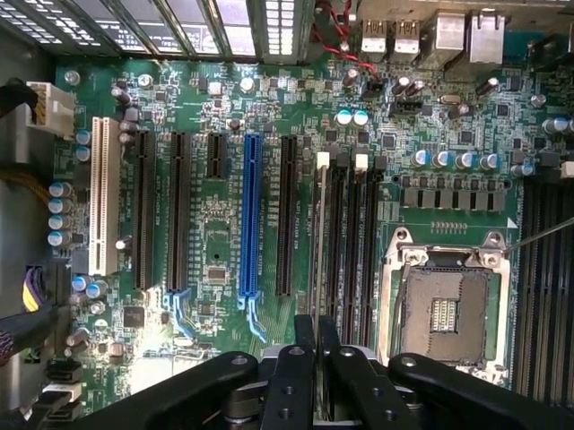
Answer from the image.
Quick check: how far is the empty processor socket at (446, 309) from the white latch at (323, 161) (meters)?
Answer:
0.114
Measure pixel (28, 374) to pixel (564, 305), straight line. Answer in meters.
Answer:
0.312
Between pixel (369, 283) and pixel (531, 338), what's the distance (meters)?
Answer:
0.105
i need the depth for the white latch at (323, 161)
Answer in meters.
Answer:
0.186
